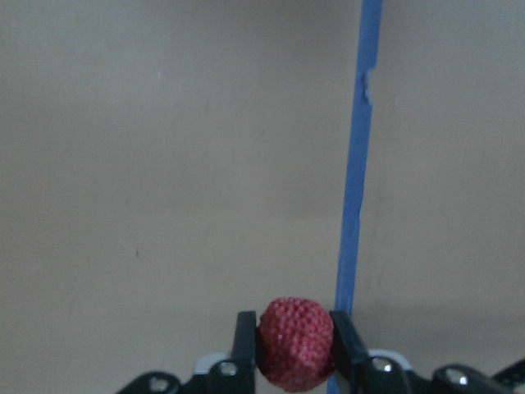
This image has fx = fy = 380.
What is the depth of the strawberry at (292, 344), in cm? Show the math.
Real size: about 2.5 cm
Opposite edges: (259, 344), (331, 344)
Apparent size = 331 - 259 = 72 px
Depth = focal length * real size / apparent size = 380 * 2.5 / 72 = 13.2 cm
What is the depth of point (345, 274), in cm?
20.8
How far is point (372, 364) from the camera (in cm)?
11.4
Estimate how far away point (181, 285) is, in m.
0.199
